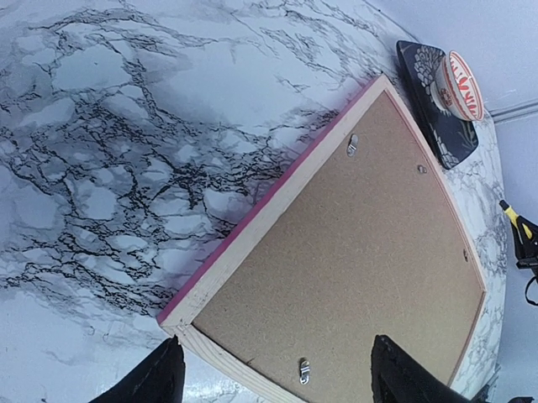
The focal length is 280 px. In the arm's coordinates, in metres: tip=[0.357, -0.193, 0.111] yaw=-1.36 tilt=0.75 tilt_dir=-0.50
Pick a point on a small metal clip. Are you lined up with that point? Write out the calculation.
Small metal clip: at (303, 364)
Spot straight below the gripper: (206, 306)
Offset right in the image ≈ 0.079 m
Offset up in the image ≈ -0.062 m
Image right, in the arm's axes = (cos(yaw), sin(yaw)) = (cos(-1.36), sin(-1.36)) = (0.209, -0.978)
Image up, in the arm's axes = (-sin(yaw), cos(yaw)) = (0.978, 0.209)
Move = offset right × image right + offset up × image up = 0.079 × (0.209, -0.978) + (-0.062) × (0.978, 0.209) = (-0.044, -0.090) m
Goal = tip + move = (0.357, -0.193) + (-0.044, -0.090) = (0.313, -0.283) m
Distance to move = √((-0.044)² + (-0.090)²) = 0.100 m
Lined up (within 0.02 m)? 0.100 ≥ 0.02, so no
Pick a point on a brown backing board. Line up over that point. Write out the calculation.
Brown backing board: at (361, 260)
Spot straight below the gripper: (206, 306)
Offset right in the image ≈ 0.142 m
Offset up in the image ≈ 0.021 m
Image right, in the arm's axes = (cos(yaw), sin(yaw)) = (cos(-1.36), sin(-1.36)) = (0.209, -0.978)
Image up, in the arm's axes = (-sin(yaw), cos(yaw)) = (0.978, 0.209)
Move = offset right × image right + offset up × image up = 0.142 × (0.209, -0.978) + 0.021 × (0.978, 0.209) = (0.050, -0.134) m
Goal = tip + move = (0.357, -0.193) + (0.050, -0.134) = (0.407, -0.327) m
Distance to move = √(0.050² + (-0.134)²) = 0.143 m
Lined up to begin with (within 0.02 m)? 0.143 ≥ 0.02, so no
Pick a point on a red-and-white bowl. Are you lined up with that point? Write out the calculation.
Red-and-white bowl: at (455, 88)
Spot straight below the gripper: (206, 306)
Offset right in the image ≈ 0.310 m
Offset up in the image ≈ 0.233 m
Image right, in the arm's axes = (cos(yaw), sin(yaw)) = (cos(-1.36), sin(-1.36)) = (0.209, -0.978)
Image up, in the arm's axes = (-sin(yaw), cos(yaw)) = (0.978, 0.209)
Move = offset right × image right + offset up × image up = 0.310 × (0.209, -0.978) + 0.233 × (0.978, 0.209) = (0.293, -0.254) m
Goal = tip + move = (0.357, -0.193) + (0.293, -0.254) = (0.650, -0.447) m
Distance to move = √(0.293² + (-0.254)²) = 0.388 m
Lined up (within 0.02 m)? 0.388 ≥ 0.02, so no
